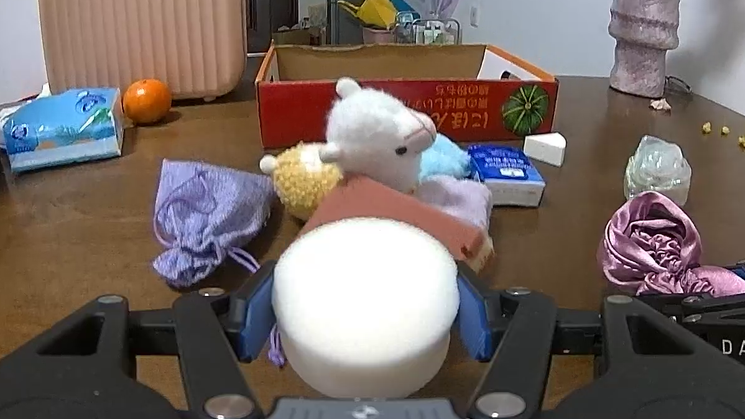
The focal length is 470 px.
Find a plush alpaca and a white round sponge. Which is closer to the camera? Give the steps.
Plush alpaca: pixel (377, 138), depth ≈ 25.3 cm
White round sponge: pixel (364, 292), depth ≈ 12.2 cm
Compare the depths: 12.2 < 25.3
Closer to the camera: white round sponge
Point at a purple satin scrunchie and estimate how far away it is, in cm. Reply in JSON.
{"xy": [650, 245], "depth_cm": 20.3}
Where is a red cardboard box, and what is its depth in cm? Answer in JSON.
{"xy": [478, 93], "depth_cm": 47.1}
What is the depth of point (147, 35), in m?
0.562
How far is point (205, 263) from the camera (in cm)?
24.8
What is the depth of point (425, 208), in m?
0.231
